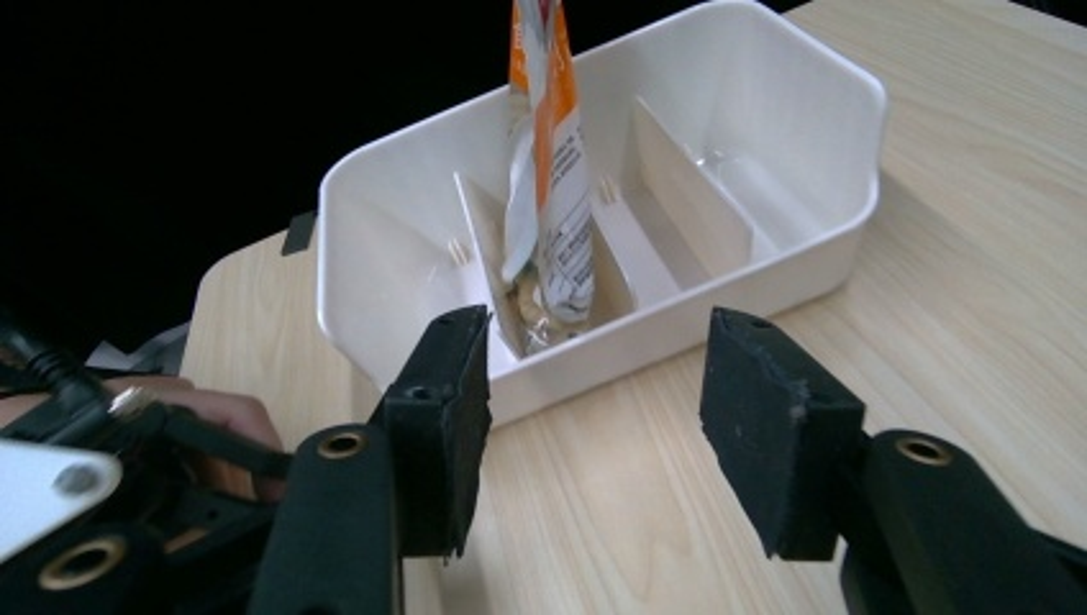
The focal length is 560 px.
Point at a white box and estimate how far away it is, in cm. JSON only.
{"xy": [734, 116], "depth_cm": 31.6}
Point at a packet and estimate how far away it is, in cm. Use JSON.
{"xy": [549, 208], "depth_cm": 21.5}
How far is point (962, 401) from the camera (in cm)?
21.4
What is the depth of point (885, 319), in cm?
24.5
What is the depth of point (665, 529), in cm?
21.7
